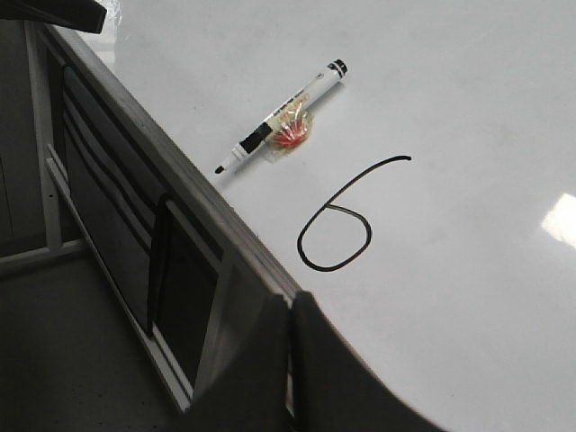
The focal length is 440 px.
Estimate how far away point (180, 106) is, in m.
0.443
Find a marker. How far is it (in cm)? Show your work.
Position in the image: (335, 71)
Endpoints: (216, 173), (344, 63)
Apparent size = sqrt((344 - 216)**2 + (173 - 63)**2) = 169 px
Real size ~ 14.6 cm
Depth = focal length * real size / apparent size = 440 * 14.6 / 169 = 38.0 cm
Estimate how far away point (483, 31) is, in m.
0.350
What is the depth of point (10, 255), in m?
1.195
